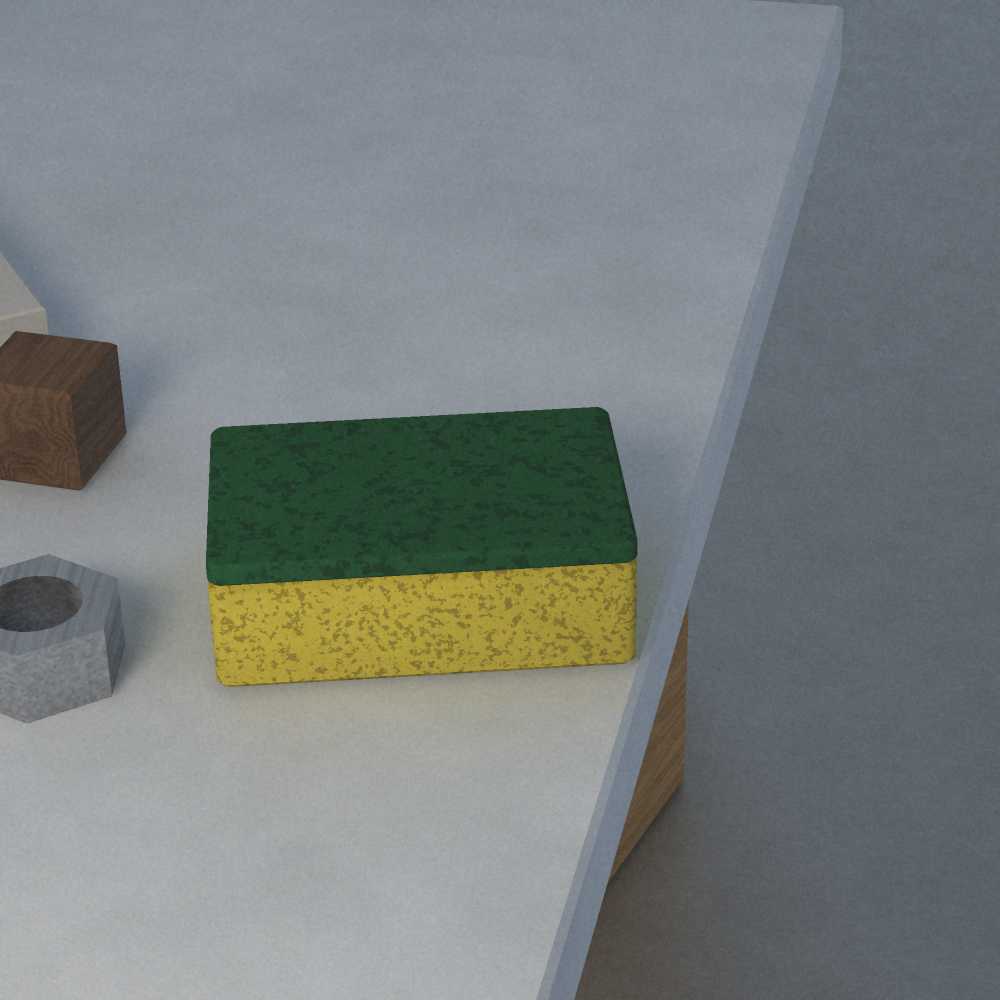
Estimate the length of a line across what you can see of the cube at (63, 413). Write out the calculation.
True size ~ 4.3 cm
Edge pixels: (63, 337), (63, 487)
Size in the image = 487 - 337 = 150 px
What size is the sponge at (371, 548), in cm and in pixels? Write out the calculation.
True size ~ 10.4 cm
Edge pixels: (206, 557), (636, 535)
Size in the image = sqrt((636 - 206)**2 + (557 - 535)**2) = 431 px
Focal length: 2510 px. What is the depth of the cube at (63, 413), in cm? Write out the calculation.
Distance = focal length * true size / size in the image = 2510 * 4.3 / 150 = 72.0 cm
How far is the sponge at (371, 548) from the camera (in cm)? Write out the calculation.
Distance = focal length * true size / size in the image = 2510 * 10.4 / 431 = 60.6 cm
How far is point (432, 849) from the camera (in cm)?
56.9
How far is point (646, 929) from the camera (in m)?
1.878
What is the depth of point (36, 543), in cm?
68.0
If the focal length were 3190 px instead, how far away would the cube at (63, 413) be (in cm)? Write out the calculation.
Distance = focal length * true size / size in the image = 3190 * 4.3 / 150 = 91.4 cm
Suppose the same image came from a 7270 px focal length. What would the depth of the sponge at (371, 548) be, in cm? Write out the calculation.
Distance = focal length * true size / size in the image = 7270 * 10.4 / 431 = 175.4 cm
